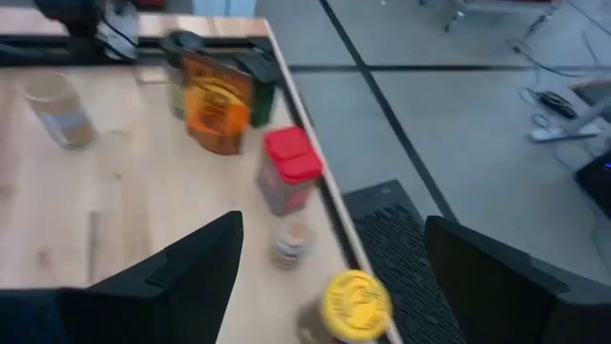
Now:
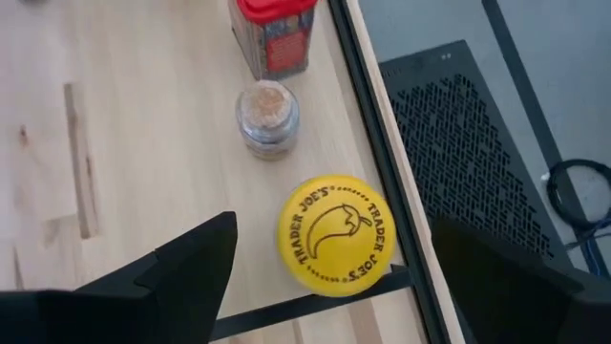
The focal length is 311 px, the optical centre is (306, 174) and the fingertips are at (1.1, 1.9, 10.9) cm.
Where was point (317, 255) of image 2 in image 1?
[350, 314]
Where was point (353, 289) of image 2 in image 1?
[372, 334]
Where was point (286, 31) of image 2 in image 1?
[303, 187]
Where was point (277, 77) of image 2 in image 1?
[289, 213]
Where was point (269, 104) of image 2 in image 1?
[298, 232]
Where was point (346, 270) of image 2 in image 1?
[366, 323]
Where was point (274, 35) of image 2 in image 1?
[296, 190]
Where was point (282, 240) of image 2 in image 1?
[326, 307]
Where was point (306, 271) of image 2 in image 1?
[345, 324]
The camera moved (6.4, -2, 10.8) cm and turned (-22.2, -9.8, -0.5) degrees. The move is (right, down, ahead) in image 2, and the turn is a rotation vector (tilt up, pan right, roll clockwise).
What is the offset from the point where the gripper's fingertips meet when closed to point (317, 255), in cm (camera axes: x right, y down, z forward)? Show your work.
In image 1: (350, 314)
Lens distortion: small
With the camera's turn undone = (350, 314) rotated by (22.2, 9.8, 0.5) degrees = (399, 188)
Disparity in x = 399 - 317 = 82 px
Pixels from centre = 399 - 306 = 93 px
Depth = (focal length * move right - pixels from centre * move ahead) / disparity = (311 * 6.4 - 93 * 10.8) / 82 = (1990.4 - 1004.4) / 82 = 986 / 82 = 12.0 cm
Right of the camera = (x - centre x) * depth / focal length = (317 - 306) * 12.0 / 311 = 0.4 cm
Down from the camera = (y - centre y) * depth / focal length = (255 - 174) * 12.0 / 311 = 3.1 cm
Offset = (right, down, depth) - fingertips = (0.4, 3.1, 12.0) - (1.1, 1.9, 10.9) = (-0.7, 1.2, 1.1) cm
Between the fingers? maybe
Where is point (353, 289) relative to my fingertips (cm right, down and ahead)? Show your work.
In image 1: (372, 334)
Lens distortion: small
With the camera's turn undone = (372, 334) rotated by (22.2, 9.8, 0.5) degrees = (419, 206)
Disparity in y = 206 - 289 = -83 px
Pixels from centre = 206 - 174 = 32 px
Depth = (focal length * move down - pixels from centre * move ahead) / disparity = (311 * (-2) - 32 * 10.8) / (-83) = (-622 - 345.6) / (-83) = -967.6 / (-83) = 11.7 cm
Right of the camera = (x - centre x) * depth / focal length = (353 - 306) * 11.7 / 311 = 1.8 cm
Down from the camera = (y - centre y) * depth / focal length = (289 - 174) * 11.7 / 311 = 4.3 cm
Offset = (right, down, depth) - fingertips = (1.8, 4.3, 11.7) - (1.1, 1.9, 10.9) = (0.7, 2.4, 0.8) cm
Between the fingers? no
